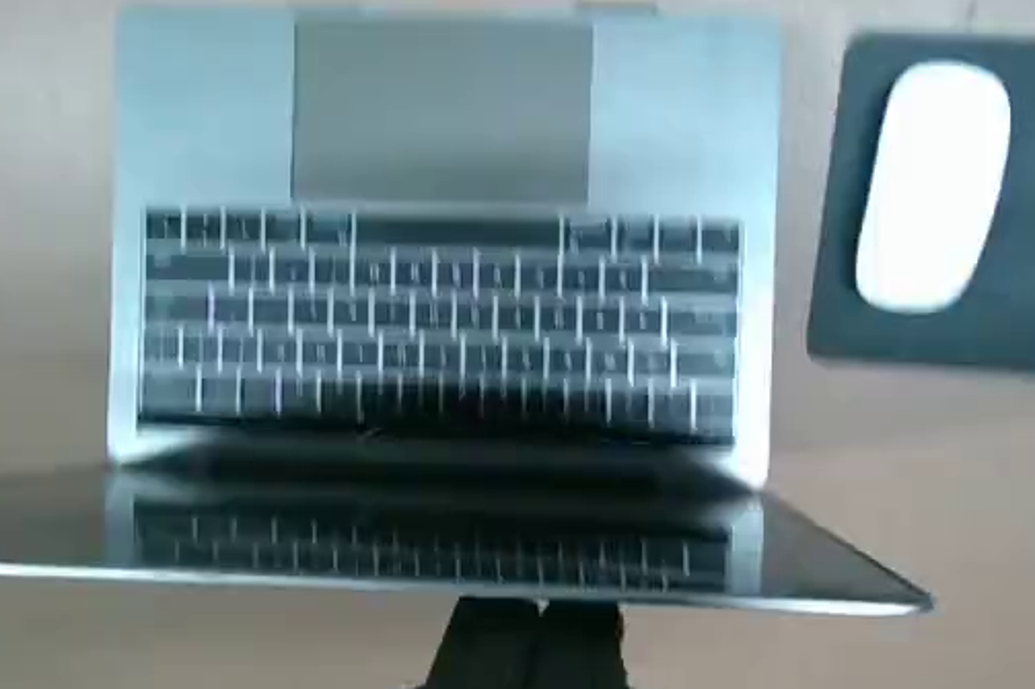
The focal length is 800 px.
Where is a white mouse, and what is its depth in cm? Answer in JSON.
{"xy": [945, 132], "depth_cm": 36.3}
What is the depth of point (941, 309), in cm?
41.4
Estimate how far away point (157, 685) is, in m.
0.548
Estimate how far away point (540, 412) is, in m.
0.363
